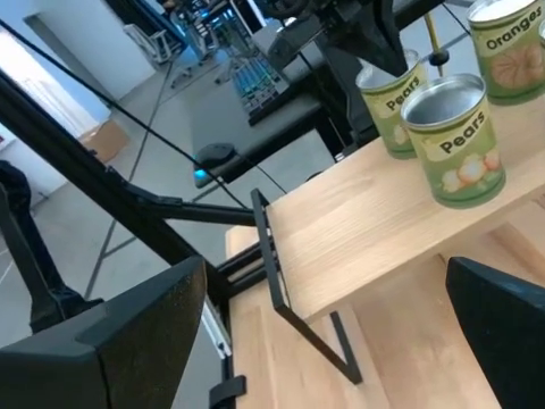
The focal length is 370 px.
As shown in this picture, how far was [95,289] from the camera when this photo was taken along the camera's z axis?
9.059 feet

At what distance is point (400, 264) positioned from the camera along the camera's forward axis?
12.81 inches

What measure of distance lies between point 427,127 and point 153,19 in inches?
216.93

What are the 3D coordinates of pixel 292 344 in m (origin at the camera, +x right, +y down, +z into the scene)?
(0.028, 0.194, 0.509)

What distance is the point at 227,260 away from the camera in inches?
26.92

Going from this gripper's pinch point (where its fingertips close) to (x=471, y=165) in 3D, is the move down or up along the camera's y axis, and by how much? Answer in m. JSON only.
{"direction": "up", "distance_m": 0.052}

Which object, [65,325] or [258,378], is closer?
[65,325]

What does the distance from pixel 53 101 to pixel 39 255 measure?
16.647 ft

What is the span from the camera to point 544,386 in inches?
2.69

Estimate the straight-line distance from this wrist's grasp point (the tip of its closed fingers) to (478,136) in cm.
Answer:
23.6

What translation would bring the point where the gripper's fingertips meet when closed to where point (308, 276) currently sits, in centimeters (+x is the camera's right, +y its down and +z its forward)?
(1.9, 5.4, 26.8)

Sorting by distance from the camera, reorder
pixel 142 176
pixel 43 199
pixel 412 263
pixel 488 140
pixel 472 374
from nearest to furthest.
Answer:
1. pixel 488 140
2. pixel 412 263
3. pixel 472 374
4. pixel 142 176
5. pixel 43 199

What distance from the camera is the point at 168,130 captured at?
3859mm

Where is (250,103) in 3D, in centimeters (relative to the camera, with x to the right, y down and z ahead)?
(-5.6, -26.2, 97.4)

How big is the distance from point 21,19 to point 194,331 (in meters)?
6.126

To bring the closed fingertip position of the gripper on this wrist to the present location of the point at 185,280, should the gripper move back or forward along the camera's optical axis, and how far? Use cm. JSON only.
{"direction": "back", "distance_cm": 1.7}

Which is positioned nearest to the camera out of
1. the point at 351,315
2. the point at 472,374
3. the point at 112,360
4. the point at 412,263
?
the point at 112,360

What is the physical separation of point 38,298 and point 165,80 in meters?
5.056

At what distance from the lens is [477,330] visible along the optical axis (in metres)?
0.089

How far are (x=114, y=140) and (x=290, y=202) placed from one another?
496.4cm

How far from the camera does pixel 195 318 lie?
0.325 ft

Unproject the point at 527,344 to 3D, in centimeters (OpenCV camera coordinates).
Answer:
(5.3, 2.9, 7.3)

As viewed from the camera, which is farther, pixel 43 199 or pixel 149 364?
pixel 43 199

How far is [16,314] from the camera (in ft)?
10.383

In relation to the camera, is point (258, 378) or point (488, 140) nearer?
point (488, 140)

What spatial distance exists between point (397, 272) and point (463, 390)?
15.2 centimetres

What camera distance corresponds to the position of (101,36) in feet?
16.670
